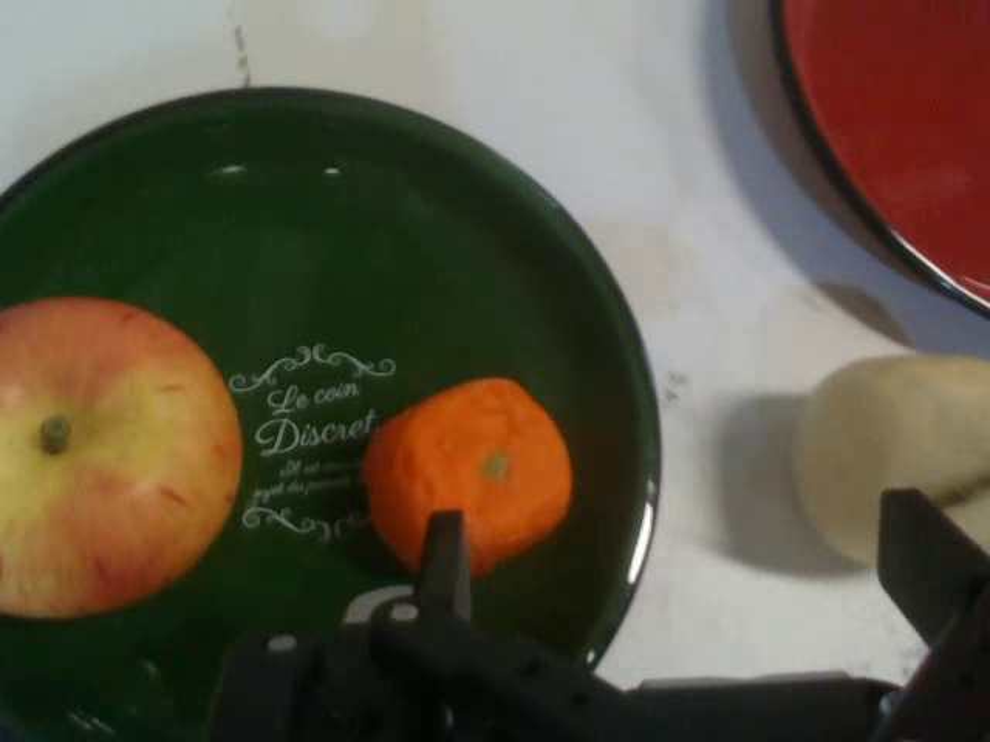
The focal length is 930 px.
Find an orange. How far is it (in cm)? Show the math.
Pixel: (472, 470)
Opposite edges: (378, 531), (557, 425)
Span in the image = √((557 − 378)² + (531 − 425)²) = 208 px
Real span ≈ 6.2 cm
Depth = focal length × real span / span in the image = 930 × 6.2 / 208 = 27.7 cm
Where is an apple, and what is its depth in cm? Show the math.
Pixel: (102, 455)
Opposite edges: (121, 303), (121, 606)
Span in the image = 606 − 303 = 303 px
Real span ≈ 7.6 cm
Depth = focal length × real span / span in the image = 930 × 7.6 / 303 = 23.3 cm
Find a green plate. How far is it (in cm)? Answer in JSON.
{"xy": [387, 218], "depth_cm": 32.5}
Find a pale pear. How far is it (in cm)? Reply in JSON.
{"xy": [897, 449], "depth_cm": 27.4}
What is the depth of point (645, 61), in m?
0.374
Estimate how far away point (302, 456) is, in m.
0.303
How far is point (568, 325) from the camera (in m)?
0.316
